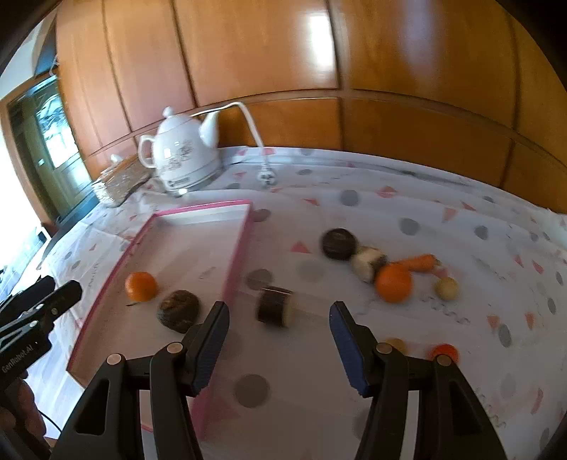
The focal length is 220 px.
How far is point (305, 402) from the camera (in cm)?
13.9
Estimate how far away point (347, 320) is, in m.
0.092
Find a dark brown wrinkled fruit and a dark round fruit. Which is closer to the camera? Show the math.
Dark brown wrinkled fruit: pixel (178, 310), depth ≈ 18.7 cm
Dark round fruit: pixel (338, 243), depth ≈ 23.6 cm
Comparison: 18.7 < 23.6
Answer: dark brown wrinkled fruit
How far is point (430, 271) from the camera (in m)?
0.211
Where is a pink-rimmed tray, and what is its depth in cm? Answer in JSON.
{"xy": [234, 262], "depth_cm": 22.5}
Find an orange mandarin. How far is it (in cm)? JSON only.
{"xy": [141, 286], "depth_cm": 21.6}
